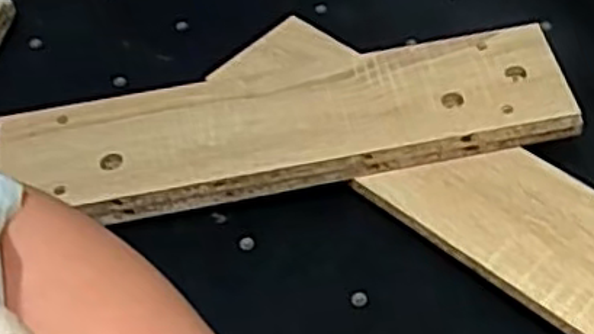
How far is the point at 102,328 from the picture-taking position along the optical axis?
324 millimetres

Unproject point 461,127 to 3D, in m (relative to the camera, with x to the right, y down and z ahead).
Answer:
(0.107, -0.026, 0.560)

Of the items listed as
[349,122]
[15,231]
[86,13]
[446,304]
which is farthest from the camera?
[86,13]

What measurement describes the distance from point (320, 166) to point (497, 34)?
0.539 ft

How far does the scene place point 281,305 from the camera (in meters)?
0.53

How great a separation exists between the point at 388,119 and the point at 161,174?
5.93 inches

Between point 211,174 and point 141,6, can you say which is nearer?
point 211,174

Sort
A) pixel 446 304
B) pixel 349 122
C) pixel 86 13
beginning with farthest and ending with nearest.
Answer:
pixel 86 13 → pixel 349 122 → pixel 446 304

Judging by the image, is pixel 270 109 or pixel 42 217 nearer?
pixel 42 217

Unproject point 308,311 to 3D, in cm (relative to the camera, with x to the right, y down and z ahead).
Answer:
(0.7, 8.8, 52.2)

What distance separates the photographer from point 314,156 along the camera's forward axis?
0.55m

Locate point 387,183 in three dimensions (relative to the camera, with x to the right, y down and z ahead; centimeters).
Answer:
(5.9, 1.1, 56.0)

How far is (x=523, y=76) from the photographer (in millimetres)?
583

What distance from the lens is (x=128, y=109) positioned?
23.36 inches

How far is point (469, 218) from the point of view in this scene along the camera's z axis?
53.5cm

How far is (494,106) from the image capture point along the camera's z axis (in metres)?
0.57

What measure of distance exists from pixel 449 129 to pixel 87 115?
0.794ft

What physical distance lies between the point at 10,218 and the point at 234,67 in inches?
12.19

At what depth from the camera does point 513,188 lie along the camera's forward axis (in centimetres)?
54.6

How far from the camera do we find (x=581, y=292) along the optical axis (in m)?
0.49

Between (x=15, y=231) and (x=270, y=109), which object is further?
(x=270, y=109)

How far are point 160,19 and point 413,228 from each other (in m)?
0.30
